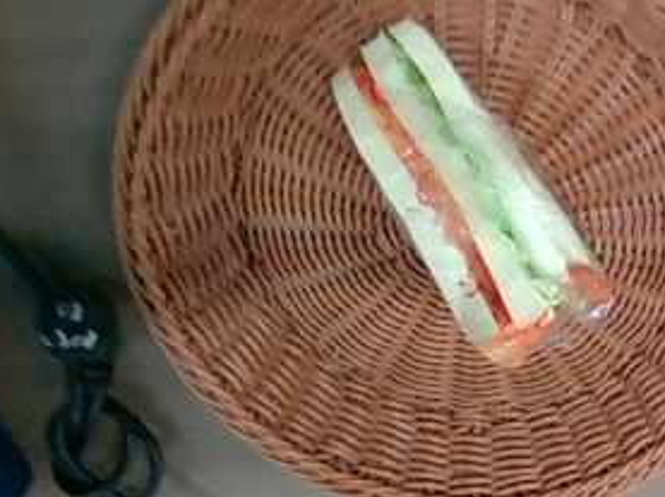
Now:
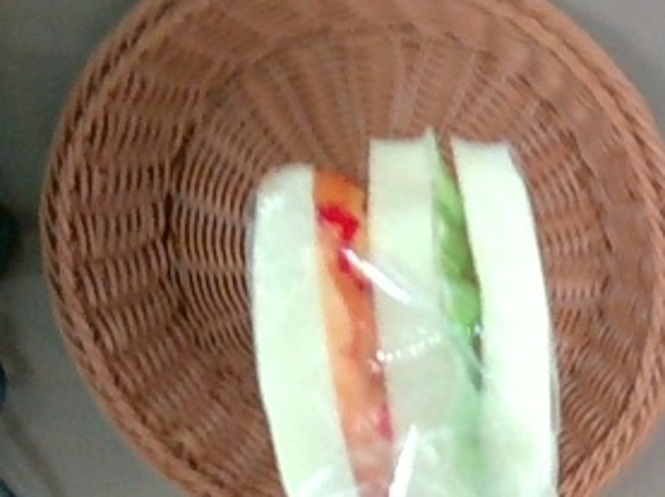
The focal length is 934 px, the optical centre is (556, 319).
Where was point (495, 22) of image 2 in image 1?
out of view
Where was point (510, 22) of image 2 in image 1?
out of view
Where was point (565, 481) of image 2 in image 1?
out of view
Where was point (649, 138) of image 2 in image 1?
out of view
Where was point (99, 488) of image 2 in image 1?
out of view
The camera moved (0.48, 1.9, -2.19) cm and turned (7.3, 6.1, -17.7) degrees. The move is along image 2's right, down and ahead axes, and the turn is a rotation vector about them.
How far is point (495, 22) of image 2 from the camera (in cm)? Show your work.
Same point in image 1: out of view, so can't triangulate
Depth ≈ 38.2 cm
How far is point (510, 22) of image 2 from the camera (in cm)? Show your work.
Same point in image 1: out of view, so can't triangulate
Depth ≈ 37.7 cm
